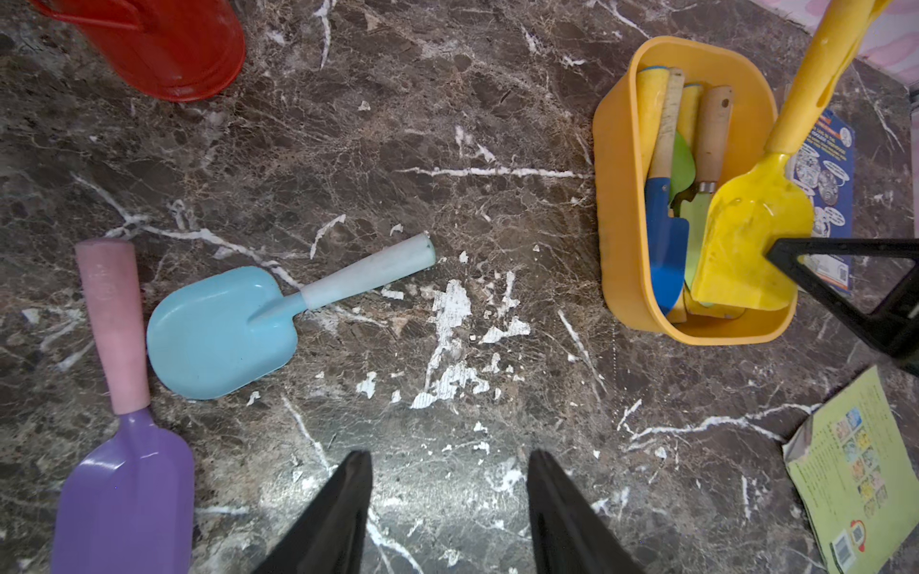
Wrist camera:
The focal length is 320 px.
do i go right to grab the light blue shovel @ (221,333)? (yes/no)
No.
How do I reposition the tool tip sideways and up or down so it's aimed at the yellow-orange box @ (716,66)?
Move 24.8 centimetres right and 12.3 centimetres up.
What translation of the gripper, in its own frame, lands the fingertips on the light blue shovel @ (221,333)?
The fingertips will meet the light blue shovel @ (221,333) after a gripper-frame move of 15.7 centimetres left, 4.1 centimetres down and 12.3 centimetres forward.
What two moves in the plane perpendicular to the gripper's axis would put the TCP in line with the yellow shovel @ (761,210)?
Aligning the claw with the yellow shovel @ (761,210) in the tool frame takes 22.1 centimetres right and 3.0 centimetres up.
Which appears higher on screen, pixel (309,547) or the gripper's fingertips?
In the image, the gripper's fingertips appear higher than pixel (309,547).
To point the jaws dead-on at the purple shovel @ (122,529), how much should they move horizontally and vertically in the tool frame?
Roughly 19.7 centimetres left and 12.3 centimetres down.
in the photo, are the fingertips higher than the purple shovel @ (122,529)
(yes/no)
Yes.
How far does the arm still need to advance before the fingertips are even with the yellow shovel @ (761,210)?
Estimated 16.2 centimetres.
